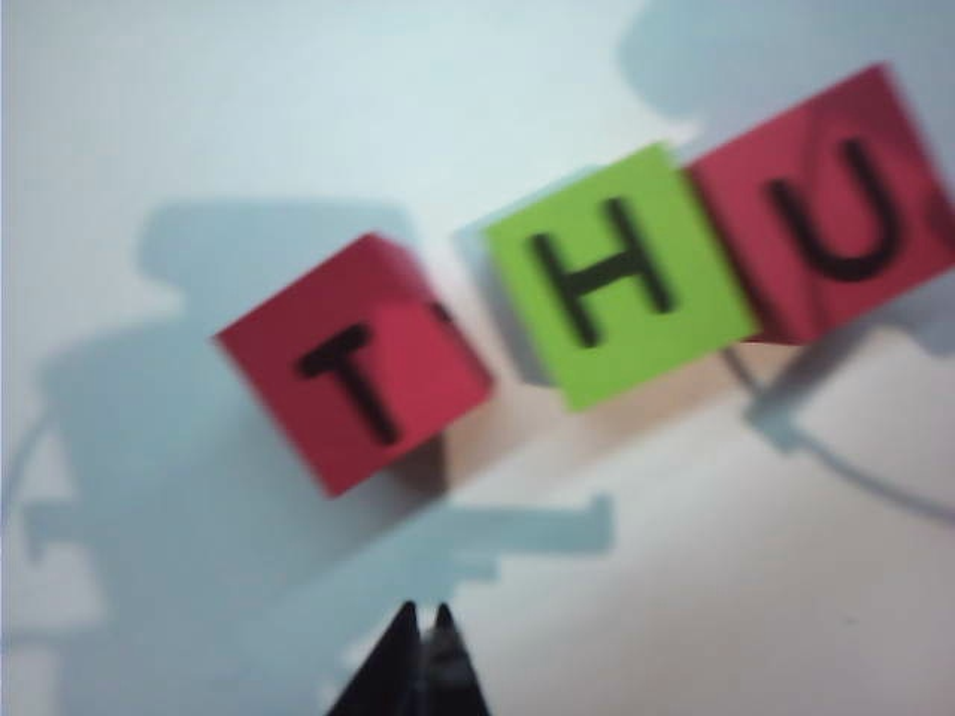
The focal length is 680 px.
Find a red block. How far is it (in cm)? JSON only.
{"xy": [355, 358], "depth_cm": 16.9}
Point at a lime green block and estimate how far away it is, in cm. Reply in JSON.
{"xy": [634, 334], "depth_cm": 16.5}
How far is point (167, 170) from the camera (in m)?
0.22
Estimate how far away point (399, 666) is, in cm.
8.1
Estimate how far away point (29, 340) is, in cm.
22.6
